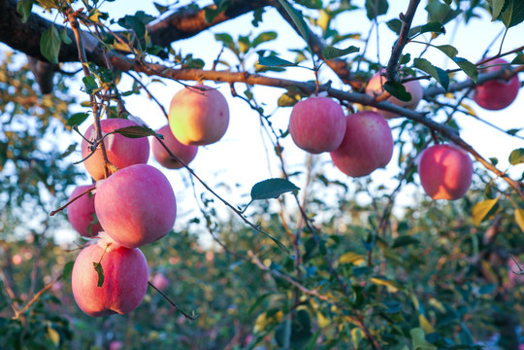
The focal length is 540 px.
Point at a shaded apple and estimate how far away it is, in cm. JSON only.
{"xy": [114, 279], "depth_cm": 57.4}
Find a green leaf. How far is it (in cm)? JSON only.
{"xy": [272, 189], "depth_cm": 60.4}
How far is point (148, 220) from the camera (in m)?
0.55
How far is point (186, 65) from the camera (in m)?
0.73
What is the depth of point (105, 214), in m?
0.55
